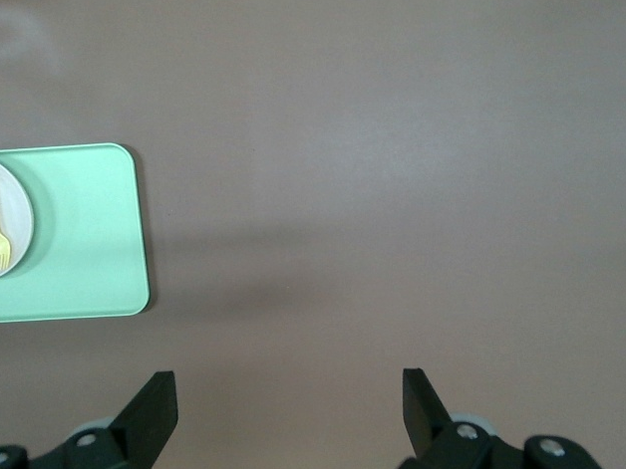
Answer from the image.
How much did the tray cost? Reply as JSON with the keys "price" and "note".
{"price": null, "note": "I can't tell what the tray cost from a photo."}

what is distance of the spot at pixel <216, 179> to the camera
583 mm

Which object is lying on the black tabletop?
The surface isn't black but a plain greyish-brown, and a tray is lying on it.

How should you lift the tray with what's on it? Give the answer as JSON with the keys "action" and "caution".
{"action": "Bring the whole tray into view, then grip it securely by the rim and lift slowly.", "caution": "Keep it level so that the items on it don't slide off."}

Let me check the distance from the tray @ <84, 234> to the spot at pixel <144, 243>.
93 mm

